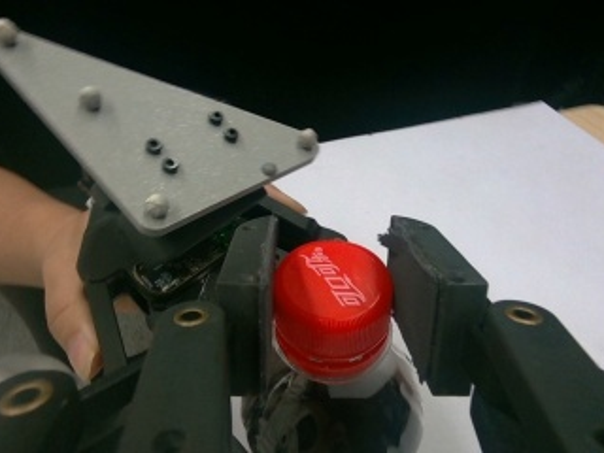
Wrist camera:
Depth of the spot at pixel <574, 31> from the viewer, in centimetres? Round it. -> Around 127 centimetres.
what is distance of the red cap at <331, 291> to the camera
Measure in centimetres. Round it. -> Around 9 centimetres.
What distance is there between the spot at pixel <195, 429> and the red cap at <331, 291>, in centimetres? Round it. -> Around 5 centimetres.
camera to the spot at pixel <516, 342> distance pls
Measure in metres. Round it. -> Around 0.06 metres.
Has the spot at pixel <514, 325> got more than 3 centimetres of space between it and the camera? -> Yes.
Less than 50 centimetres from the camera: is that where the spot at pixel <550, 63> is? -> No.
